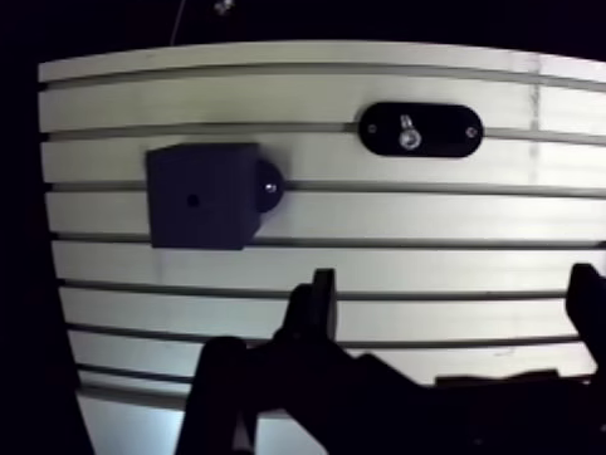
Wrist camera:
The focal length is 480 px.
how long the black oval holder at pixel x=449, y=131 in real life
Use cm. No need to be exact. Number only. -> 11
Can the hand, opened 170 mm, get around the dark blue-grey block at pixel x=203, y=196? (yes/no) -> yes
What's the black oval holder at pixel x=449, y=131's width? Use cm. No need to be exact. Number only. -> 5
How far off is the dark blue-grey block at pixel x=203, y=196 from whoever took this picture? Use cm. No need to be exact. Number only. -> 34
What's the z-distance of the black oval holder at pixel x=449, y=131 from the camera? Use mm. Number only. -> 389
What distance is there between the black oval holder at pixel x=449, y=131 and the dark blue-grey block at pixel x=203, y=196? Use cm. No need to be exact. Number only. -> 20
